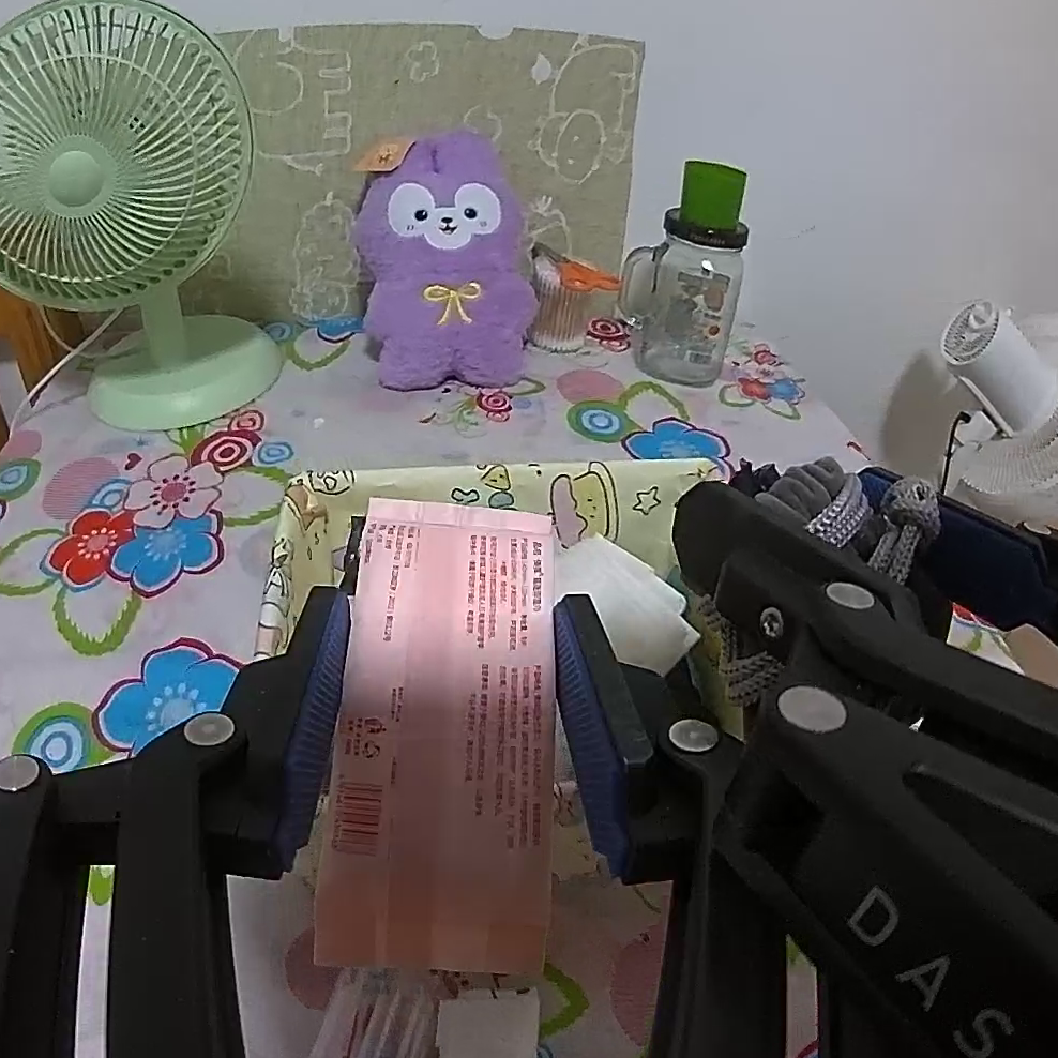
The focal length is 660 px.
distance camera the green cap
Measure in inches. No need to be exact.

18 in.

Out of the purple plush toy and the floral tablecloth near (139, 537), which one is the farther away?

The purple plush toy.

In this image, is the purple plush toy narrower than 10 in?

Yes.

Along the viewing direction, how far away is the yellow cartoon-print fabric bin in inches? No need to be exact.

11 in.

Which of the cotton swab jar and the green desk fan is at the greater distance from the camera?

The cotton swab jar.

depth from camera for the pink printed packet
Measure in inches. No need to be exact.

4 in.

